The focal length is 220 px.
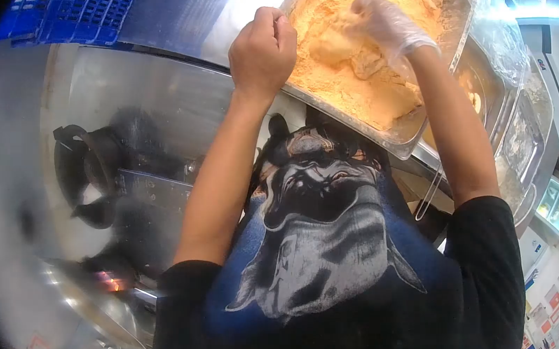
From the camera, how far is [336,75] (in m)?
0.389

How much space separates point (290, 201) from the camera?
0.703 ft

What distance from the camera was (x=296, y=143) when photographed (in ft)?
1.230

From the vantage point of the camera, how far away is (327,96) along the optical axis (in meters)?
0.403

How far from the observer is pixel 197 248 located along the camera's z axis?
0.267 meters

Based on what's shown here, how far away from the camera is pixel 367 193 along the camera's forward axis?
0.173m

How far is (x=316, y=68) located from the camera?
1.283 feet

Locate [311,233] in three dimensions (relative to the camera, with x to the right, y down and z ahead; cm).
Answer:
(2.2, 4.1, 14.8)

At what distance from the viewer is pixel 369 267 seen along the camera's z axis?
9.3cm

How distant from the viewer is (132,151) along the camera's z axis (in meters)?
0.511
